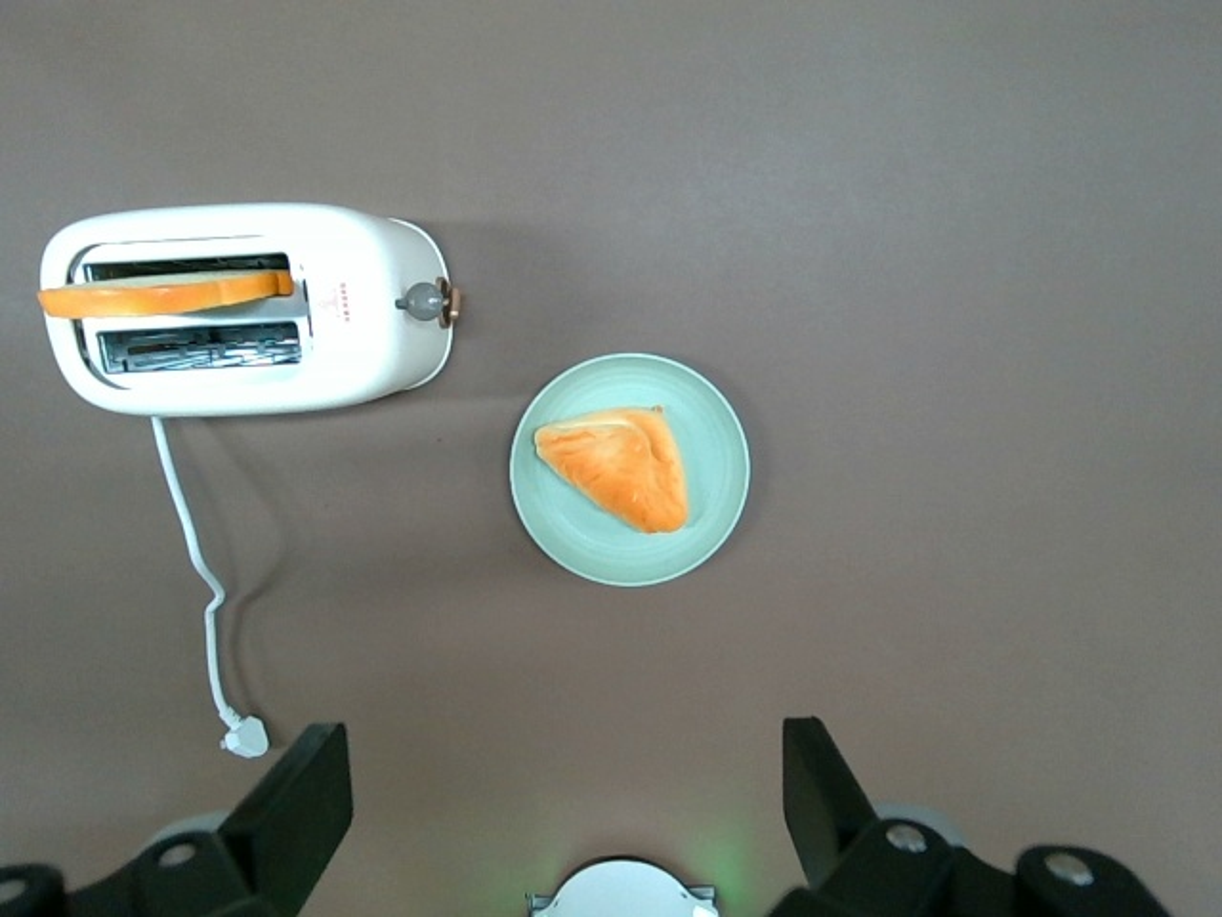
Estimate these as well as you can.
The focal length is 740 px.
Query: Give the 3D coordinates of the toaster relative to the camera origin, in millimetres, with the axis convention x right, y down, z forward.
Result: (-238, -95, 453)
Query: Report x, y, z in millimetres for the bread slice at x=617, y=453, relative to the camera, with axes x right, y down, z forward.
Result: (-1, -5, 585)
